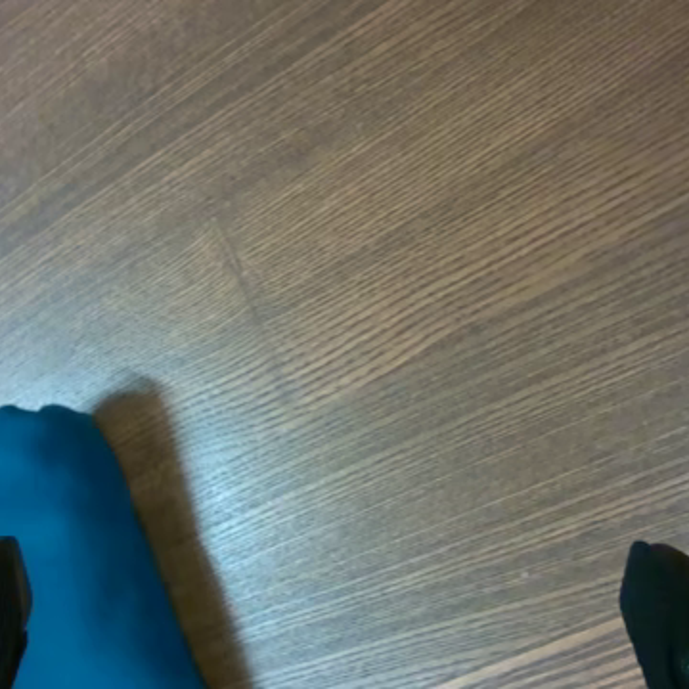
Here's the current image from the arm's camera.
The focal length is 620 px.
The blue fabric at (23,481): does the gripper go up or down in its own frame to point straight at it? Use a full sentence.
In the tool frame, pointing straight at the blue fabric at (23,481) requires the gripper to move down.

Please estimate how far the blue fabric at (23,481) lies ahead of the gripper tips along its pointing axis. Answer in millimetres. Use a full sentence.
The approach-axis offset between the TCP and the blue fabric at (23,481) is 154 millimetres.

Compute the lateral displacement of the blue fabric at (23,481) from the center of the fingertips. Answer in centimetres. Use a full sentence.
The left/right displacement of the blue fabric at (23,481) relative to the tool tip is 14.3 centimetres left.

